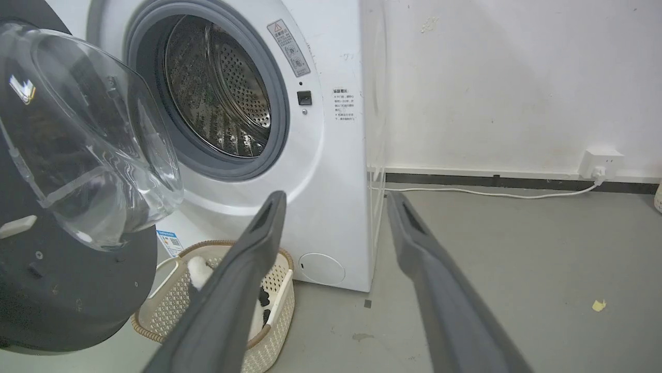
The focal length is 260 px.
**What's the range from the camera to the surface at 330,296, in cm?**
About 63.7 cm.

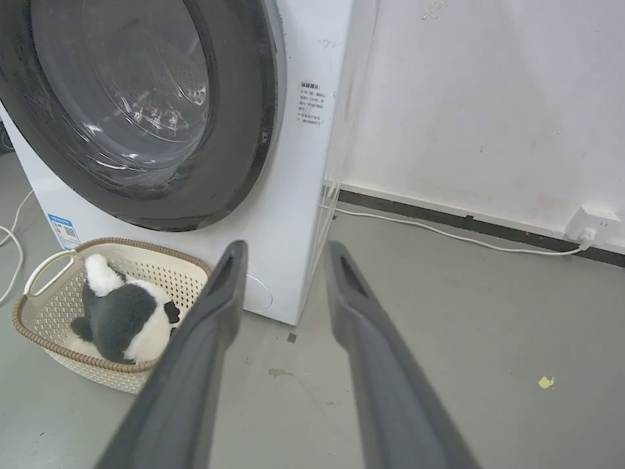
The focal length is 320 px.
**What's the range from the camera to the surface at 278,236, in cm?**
About 51.4 cm.

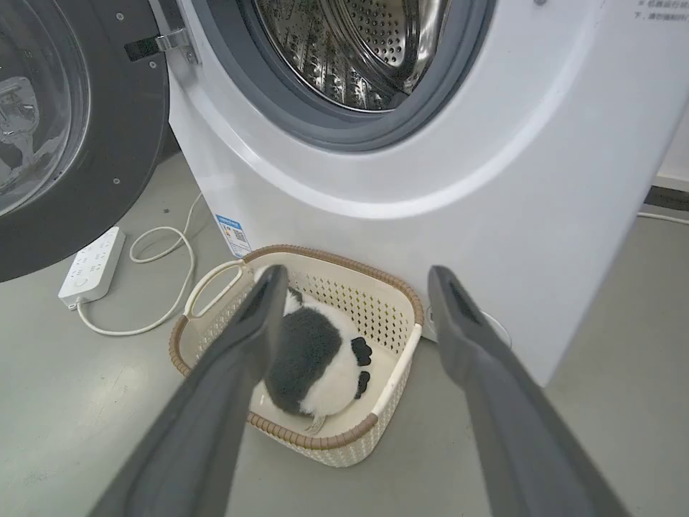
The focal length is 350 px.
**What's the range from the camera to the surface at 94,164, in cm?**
About 42.8 cm.

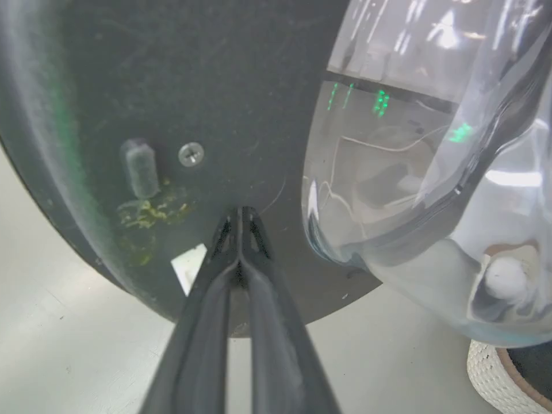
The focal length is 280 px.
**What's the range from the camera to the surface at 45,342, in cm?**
About 53.6 cm.

